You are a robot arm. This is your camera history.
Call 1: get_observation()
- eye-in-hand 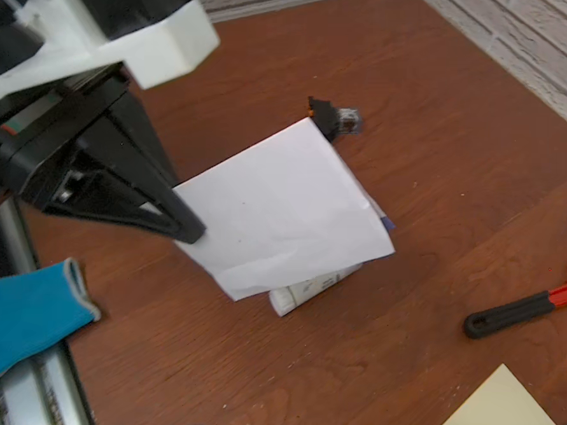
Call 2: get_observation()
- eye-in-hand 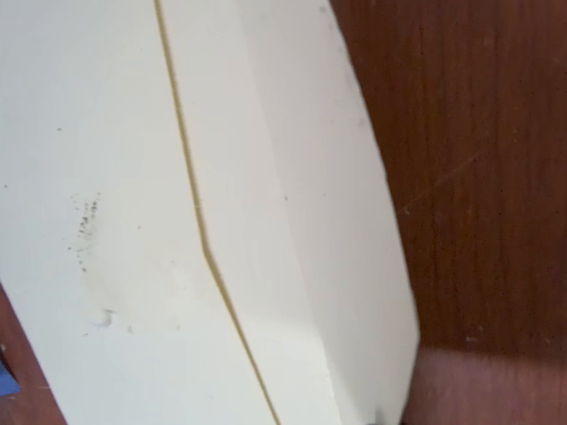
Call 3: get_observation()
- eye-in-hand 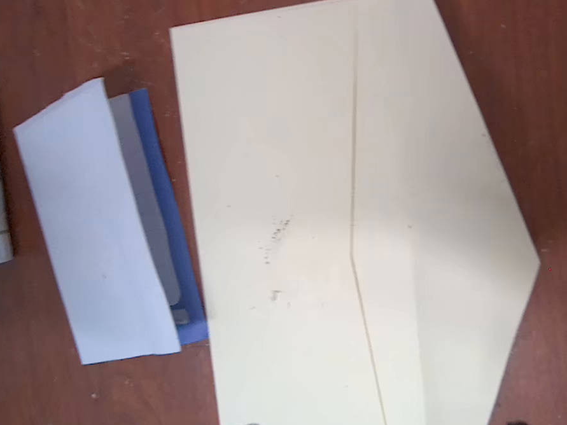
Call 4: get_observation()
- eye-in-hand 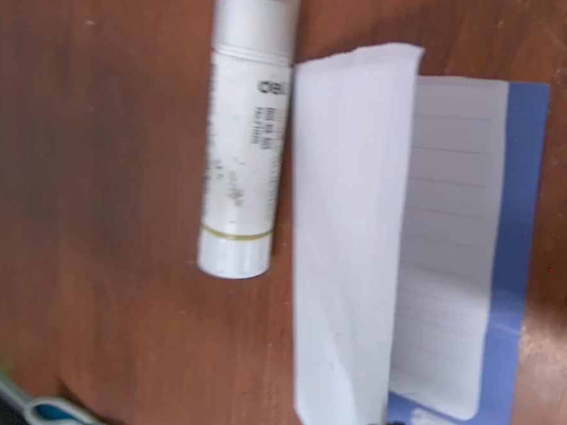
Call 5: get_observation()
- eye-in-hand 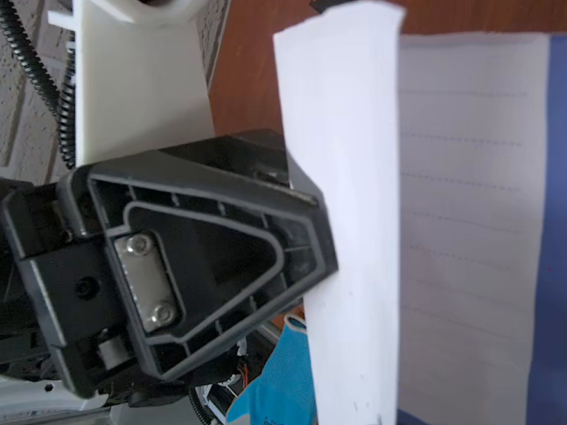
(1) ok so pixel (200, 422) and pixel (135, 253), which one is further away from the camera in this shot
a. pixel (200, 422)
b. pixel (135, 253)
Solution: a
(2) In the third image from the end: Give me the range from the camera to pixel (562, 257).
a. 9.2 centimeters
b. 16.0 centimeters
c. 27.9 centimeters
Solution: b
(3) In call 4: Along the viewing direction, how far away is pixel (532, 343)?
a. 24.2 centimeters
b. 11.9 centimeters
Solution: b
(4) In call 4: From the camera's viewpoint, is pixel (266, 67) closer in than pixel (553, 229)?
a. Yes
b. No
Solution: b
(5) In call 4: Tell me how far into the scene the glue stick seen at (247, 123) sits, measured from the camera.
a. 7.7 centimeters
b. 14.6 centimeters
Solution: b
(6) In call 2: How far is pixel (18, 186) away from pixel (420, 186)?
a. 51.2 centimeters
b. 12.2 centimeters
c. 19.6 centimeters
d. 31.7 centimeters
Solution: b
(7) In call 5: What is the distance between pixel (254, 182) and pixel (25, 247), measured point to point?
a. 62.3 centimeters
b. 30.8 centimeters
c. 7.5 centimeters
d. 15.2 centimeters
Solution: c
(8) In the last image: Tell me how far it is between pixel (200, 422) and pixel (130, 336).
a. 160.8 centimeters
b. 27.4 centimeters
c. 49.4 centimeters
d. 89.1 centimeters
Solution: c
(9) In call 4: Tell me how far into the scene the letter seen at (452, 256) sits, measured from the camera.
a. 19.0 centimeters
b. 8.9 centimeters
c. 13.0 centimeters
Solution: c
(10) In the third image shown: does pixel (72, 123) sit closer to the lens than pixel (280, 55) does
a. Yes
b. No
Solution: b
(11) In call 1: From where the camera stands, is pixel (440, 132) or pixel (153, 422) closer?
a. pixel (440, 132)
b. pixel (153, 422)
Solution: b
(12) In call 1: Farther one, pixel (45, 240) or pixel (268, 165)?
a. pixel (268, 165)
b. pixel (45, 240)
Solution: b
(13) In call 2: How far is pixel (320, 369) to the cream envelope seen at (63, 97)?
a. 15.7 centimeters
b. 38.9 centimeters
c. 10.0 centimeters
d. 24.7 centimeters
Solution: c
